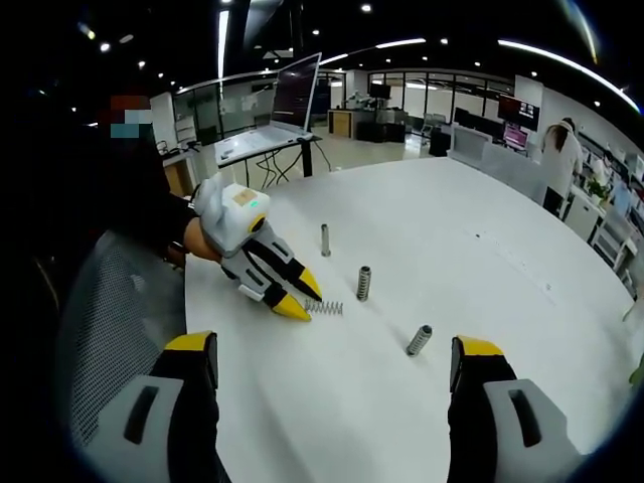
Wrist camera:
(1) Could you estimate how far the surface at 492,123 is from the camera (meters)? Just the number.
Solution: 3.160
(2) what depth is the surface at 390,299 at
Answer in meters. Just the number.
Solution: 0.292
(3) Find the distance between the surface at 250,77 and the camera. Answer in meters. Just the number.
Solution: 4.288
